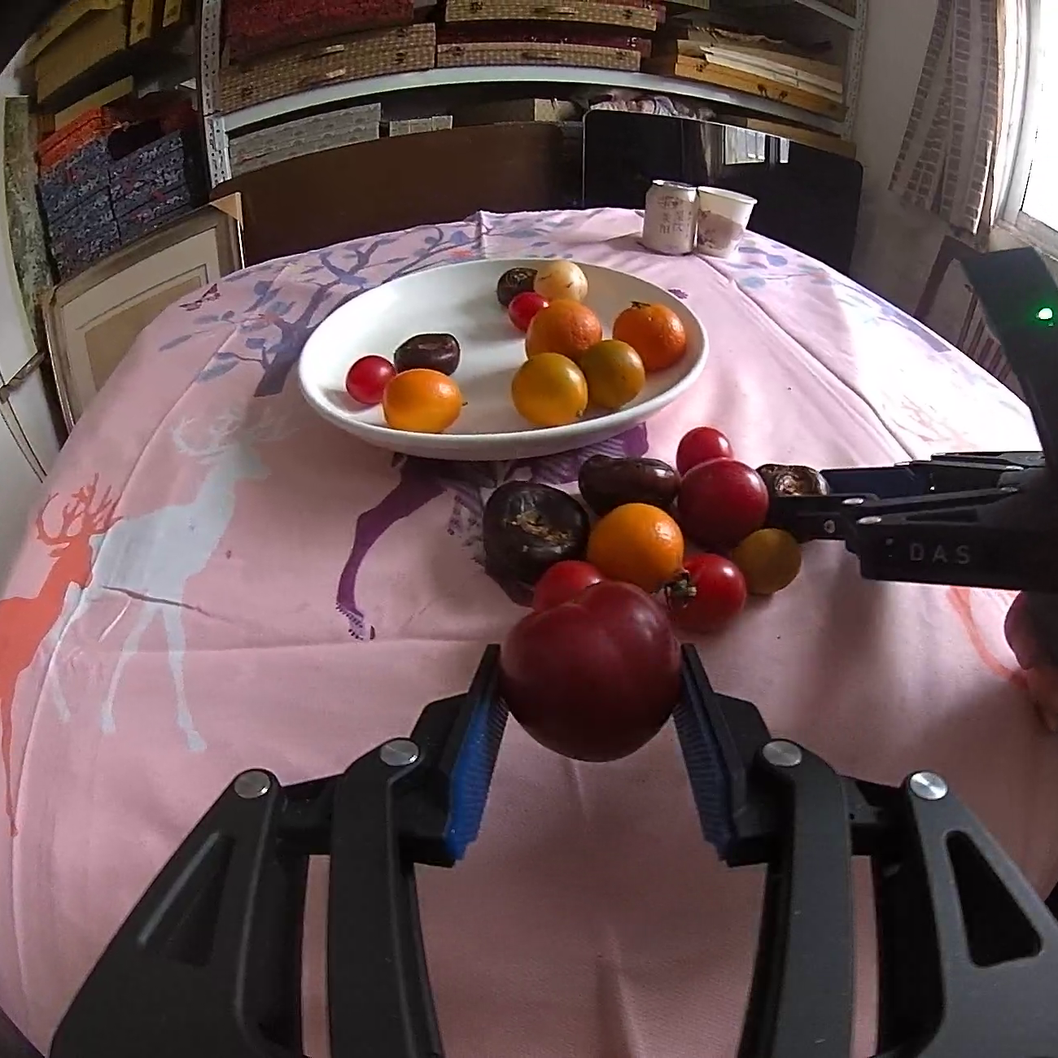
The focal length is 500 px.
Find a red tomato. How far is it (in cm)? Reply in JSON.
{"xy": [593, 666], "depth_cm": 9.9}
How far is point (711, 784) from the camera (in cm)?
7.6
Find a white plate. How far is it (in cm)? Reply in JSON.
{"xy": [453, 299], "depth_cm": 36.0}
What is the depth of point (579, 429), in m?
0.215
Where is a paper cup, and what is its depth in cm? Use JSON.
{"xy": [724, 211], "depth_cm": 49.3}
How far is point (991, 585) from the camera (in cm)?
11.3
